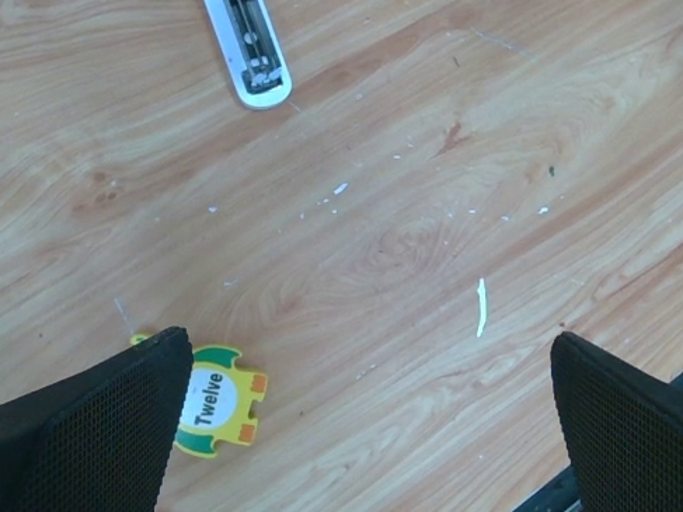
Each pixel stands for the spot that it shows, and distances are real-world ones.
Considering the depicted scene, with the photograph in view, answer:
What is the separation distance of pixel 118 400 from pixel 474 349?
0.27 metres

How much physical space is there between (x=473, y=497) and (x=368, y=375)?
0.10m

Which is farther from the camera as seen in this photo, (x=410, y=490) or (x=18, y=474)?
(x=410, y=490)

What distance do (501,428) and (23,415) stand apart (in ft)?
0.99

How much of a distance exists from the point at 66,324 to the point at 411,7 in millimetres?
258

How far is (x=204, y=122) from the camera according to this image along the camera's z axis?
0.33 meters

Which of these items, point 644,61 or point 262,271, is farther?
point 644,61

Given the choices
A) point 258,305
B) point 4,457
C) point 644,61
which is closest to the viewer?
point 4,457

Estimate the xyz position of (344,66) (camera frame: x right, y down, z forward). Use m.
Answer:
(0.002, -0.107, 0.345)

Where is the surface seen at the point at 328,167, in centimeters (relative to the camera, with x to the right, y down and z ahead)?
(-0.7, -4.9, 33.9)

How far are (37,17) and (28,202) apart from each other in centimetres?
9.5

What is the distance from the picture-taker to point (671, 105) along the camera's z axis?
0.39 metres

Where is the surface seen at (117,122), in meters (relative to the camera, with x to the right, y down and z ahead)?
(-0.116, -0.069, 0.319)

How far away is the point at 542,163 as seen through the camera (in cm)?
36.5

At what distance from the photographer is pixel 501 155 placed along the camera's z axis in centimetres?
36.0

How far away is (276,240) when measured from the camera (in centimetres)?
33.0

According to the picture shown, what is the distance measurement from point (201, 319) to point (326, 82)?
14.7cm

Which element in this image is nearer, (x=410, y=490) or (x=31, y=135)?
(x=31, y=135)

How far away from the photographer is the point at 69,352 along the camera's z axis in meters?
0.31

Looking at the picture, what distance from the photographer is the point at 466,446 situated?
34.3 cm

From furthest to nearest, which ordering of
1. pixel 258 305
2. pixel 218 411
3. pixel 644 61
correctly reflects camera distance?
pixel 644 61 → pixel 258 305 → pixel 218 411

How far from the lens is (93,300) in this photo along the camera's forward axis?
0.31 meters

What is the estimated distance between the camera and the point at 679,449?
0.08 m
